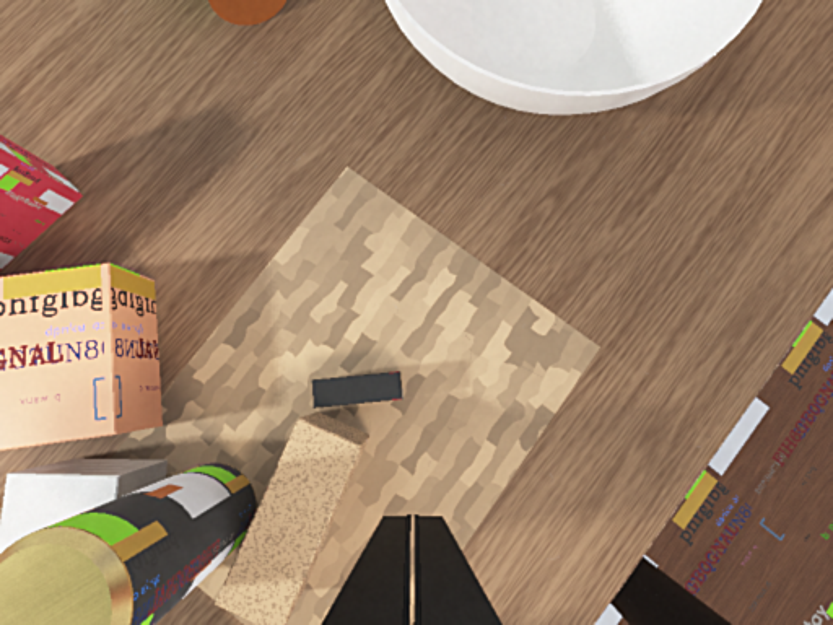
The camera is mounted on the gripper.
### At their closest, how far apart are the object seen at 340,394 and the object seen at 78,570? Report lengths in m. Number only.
0.060

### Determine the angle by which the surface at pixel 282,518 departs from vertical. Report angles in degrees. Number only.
90

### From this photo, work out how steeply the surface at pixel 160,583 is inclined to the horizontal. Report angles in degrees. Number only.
90

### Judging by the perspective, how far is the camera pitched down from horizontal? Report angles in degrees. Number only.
82

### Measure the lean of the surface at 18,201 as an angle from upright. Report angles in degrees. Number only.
0

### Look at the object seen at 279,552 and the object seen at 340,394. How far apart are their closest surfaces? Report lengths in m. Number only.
0.004

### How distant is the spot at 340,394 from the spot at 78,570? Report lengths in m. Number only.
0.140

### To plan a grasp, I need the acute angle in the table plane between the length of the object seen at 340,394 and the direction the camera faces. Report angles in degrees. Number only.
82

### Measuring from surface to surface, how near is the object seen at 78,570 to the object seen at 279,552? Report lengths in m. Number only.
0.007

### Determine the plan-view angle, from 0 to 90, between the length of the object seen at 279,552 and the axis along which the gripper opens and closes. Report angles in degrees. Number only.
67

